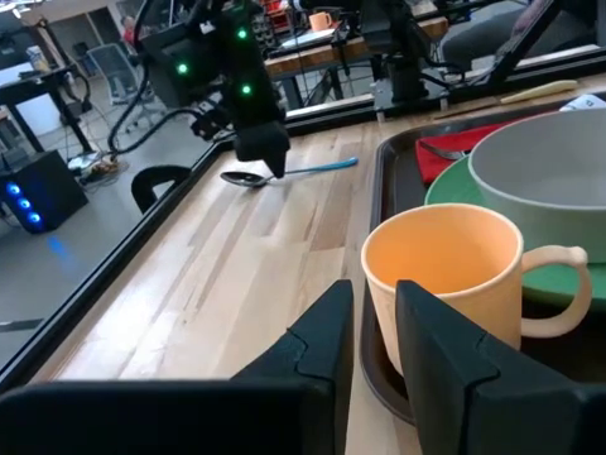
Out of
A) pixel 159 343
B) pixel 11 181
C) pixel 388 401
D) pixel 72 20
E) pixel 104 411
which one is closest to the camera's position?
pixel 104 411

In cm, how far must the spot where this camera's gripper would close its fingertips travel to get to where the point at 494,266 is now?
14.7

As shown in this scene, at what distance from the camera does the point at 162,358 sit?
0.35 meters

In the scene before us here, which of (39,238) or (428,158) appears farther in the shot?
(39,238)

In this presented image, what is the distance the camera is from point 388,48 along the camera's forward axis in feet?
2.10

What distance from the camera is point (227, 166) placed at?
70.7 cm

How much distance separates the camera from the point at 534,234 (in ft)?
0.88

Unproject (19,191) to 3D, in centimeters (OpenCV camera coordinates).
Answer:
(-205.6, -26.2, 317.1)

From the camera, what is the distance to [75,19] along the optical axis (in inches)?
179.45

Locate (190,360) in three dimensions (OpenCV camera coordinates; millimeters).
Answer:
(-89, 106, 333)

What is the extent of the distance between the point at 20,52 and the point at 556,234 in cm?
455.5

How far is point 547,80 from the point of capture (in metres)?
0.63

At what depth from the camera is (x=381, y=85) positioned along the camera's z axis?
2.541ft

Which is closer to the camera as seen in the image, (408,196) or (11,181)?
(408,196)

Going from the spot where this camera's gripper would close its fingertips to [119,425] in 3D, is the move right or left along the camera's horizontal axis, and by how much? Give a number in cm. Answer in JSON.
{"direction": "left", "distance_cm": 3.7}

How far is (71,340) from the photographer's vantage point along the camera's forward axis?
1.316 ft

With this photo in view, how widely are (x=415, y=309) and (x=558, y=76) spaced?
72.1cm

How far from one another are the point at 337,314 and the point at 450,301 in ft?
0.38

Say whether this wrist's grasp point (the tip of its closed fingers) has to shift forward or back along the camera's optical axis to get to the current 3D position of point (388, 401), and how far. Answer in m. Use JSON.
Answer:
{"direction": "forward", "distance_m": 0.116}

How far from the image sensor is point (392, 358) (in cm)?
23.6

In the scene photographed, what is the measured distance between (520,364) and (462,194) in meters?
0.34

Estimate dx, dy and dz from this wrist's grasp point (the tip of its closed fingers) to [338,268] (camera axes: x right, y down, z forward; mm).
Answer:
(13, 18, 271)

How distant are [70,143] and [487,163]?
4931 millimetres

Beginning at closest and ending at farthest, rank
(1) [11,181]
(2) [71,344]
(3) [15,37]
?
(2) [71,344]
(1) [11,181]
(3) [15,37]

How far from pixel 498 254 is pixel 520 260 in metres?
0.03

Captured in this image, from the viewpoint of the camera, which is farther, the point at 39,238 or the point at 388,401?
the point at 39,238

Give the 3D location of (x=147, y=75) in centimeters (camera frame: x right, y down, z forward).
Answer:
(-15.7, -15.5, 43.2)
